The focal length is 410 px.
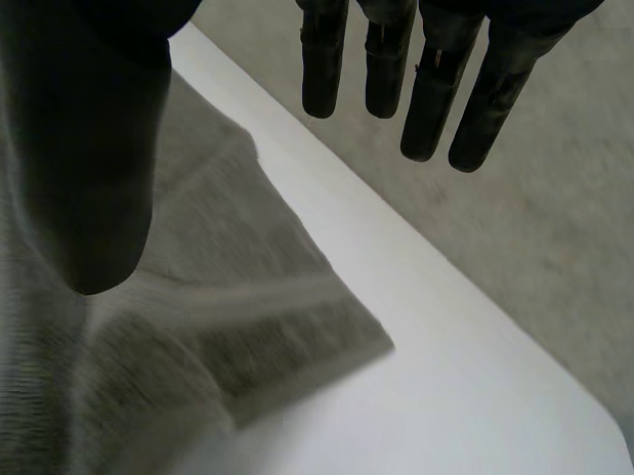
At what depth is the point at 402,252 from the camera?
62.6cm

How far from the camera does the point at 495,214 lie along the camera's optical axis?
668 mm

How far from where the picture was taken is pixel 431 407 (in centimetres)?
38.6

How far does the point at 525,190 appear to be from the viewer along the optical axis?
2.100 feet

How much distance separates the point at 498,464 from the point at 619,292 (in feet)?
1.252

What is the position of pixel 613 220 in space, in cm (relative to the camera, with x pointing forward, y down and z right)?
(59.1, -2.5, 43.4)

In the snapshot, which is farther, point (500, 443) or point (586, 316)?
point (586, 316)

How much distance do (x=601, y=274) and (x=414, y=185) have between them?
318 millimetres

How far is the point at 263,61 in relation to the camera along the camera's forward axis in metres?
0.833

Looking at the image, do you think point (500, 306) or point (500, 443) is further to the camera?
point (500, 306)

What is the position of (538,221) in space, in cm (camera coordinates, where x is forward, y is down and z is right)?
(63.9, -2.5, 35.0)

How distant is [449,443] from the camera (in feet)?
1.190

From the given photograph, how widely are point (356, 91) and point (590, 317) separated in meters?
0.542

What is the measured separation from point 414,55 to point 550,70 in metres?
0.210

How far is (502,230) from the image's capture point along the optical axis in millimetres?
667

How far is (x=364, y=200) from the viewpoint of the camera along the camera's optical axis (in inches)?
27.36

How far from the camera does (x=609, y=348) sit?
0.620m

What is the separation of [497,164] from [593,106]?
0.482 ft

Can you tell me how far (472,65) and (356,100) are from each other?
0.676 ft

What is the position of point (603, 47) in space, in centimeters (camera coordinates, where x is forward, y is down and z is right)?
(56.3, -26.5, 40.0)

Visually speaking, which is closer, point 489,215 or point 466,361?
point 466,361
